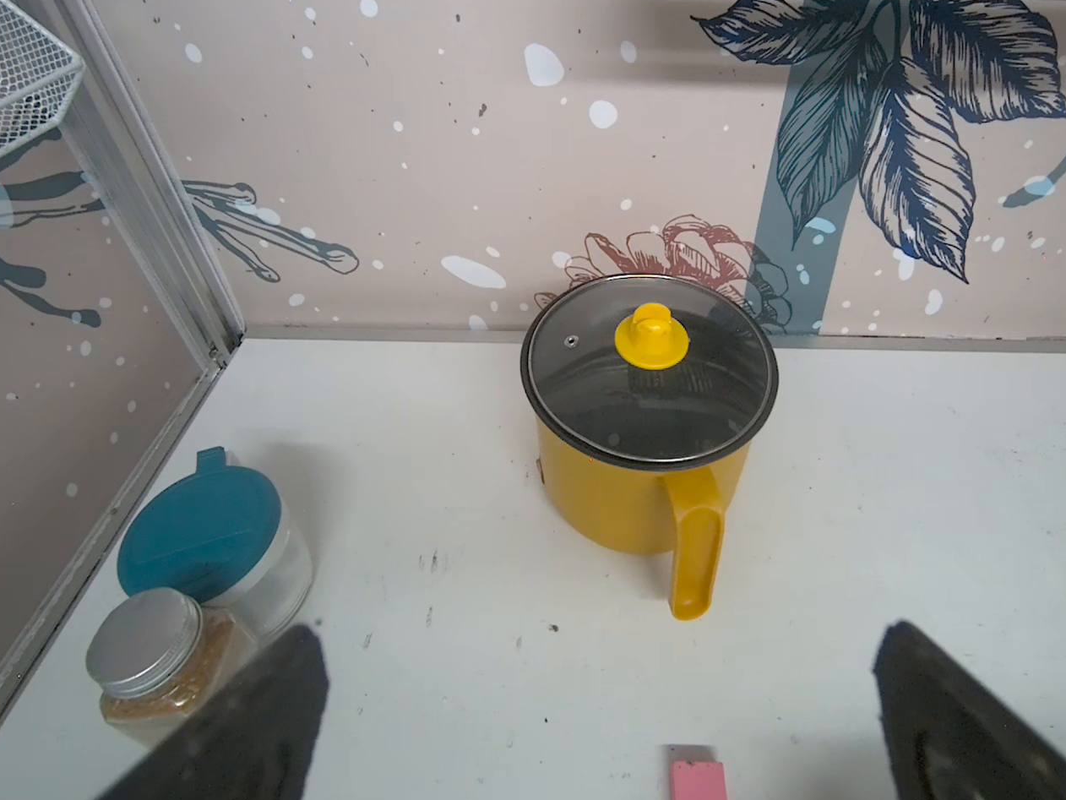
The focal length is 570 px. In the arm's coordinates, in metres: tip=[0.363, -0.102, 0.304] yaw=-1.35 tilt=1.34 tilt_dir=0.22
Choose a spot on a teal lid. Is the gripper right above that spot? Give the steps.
Teal lid: at (198, 536)
Spot straight below the gripper: below the image
Offset right in the image ≈ -0.226 m
Offset up in the image ≈ 0.141 m
Image right, in the arm's axes = (cos(yaw), sin(yaw)) = (cos(-1.35), sin(-1.35)) = (0.219, -0.976)
Image up, in the arm's axes = (-sin(yaw), cos(yaw)) = (0.976, 0.219)
Move = offset right × image right + offset up × image up = -0.226 × (0.219, -0.976) + 0.141 × (0.976, 0.219) = (0.088, 0.251) m
Target = tip + move = (0.363, -0.102) + (0.088, 0.251) = (0.451, 0.149) m
Distance to move = √(0.088² + 0.251²) = 0.266 m
Lined up (within 0.02 m)? 0.266 ≥ 0.02, so no
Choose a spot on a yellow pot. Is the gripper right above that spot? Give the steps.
Yellow pot: at (648, 364)
Spot straight below the gripper: below the image
Offset right in the image ≈ 0.038 m
Offset up in the image ≈ 0.223 m
Image right, in the arm's axes = (cos(yaw), sin(yaw)) = (cos(-1.35), sin(-1.35)) = (0.219, -0.976)
Image up, in the arm's axes = (-sin(yaw), cos(yaw)) = (0.976, 0.219)
Move = offset right × image right + offset up × image up = 0.038 × (0.219, -0.976) + 0.223 × (0.976, 0.219) = (0.226, 0.012) m
Target = tip + move = (0.363, -0.102) + (0.226, 0.012) = (0.589, -0.090) m
Distance to move = √(0.226² + 0.012²) = 0.226 m
Lined up (within 0.02 m)? 0.226 ≥ 0.02, so no
